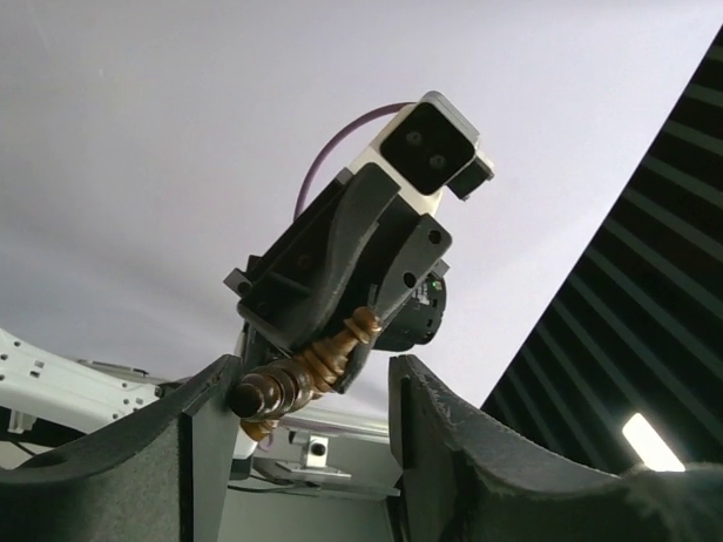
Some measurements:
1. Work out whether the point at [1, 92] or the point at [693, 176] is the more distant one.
The point at [693, 176].
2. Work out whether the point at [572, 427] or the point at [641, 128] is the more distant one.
The point at [572, 427].
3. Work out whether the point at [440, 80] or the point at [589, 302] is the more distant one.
The point at [589, 302].
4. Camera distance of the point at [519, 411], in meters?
2.44 metres.
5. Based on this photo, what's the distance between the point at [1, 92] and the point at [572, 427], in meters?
2.27 metres.
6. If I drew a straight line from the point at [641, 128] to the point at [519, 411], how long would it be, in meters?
1.91 metres.
